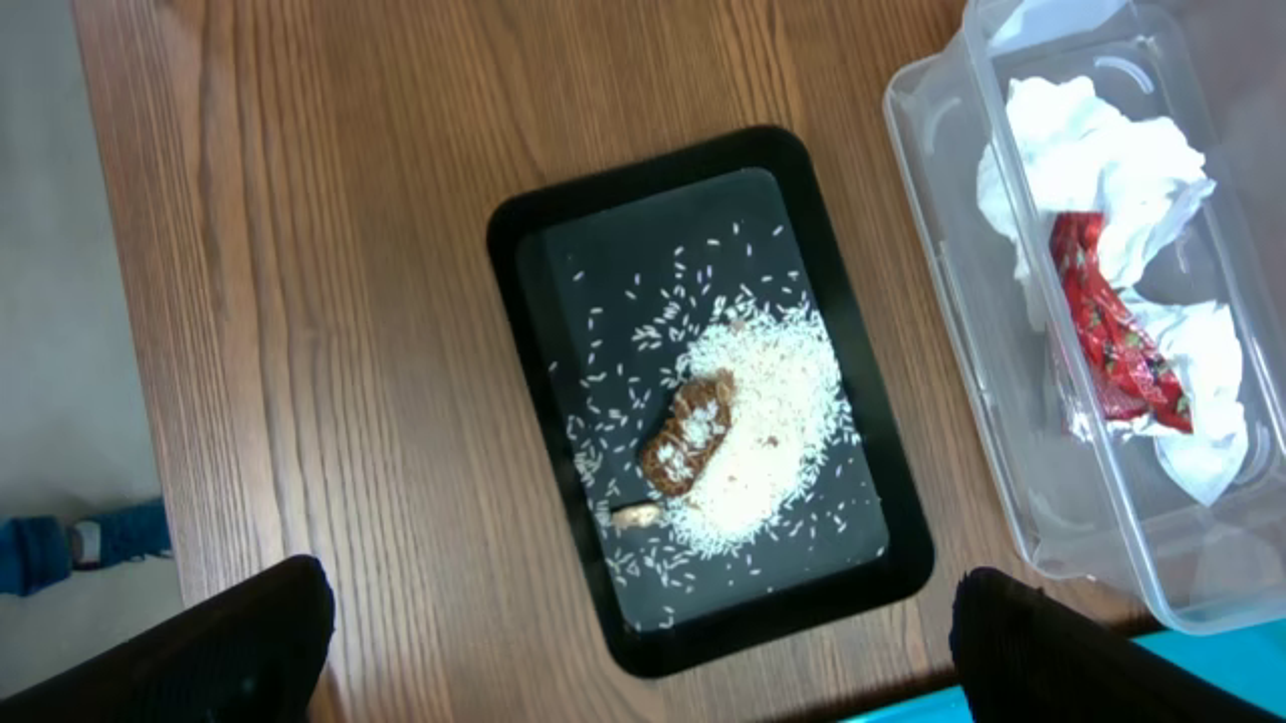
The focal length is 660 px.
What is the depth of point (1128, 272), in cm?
37.7
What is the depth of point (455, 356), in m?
0.392
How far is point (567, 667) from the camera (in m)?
0.384
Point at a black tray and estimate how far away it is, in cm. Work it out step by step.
Position in the image: (840, 561)
Edges: (637, 164), (781, 635)
Size in pixels = sqrt((781 - 637)**2 + (635 - 164)**2) = 493 px
Physical size ~ 28.7 cm
Distance from the camera = focal length * physical size / size in pixels = 660 * 28.7 / 493 = 38.4 cm
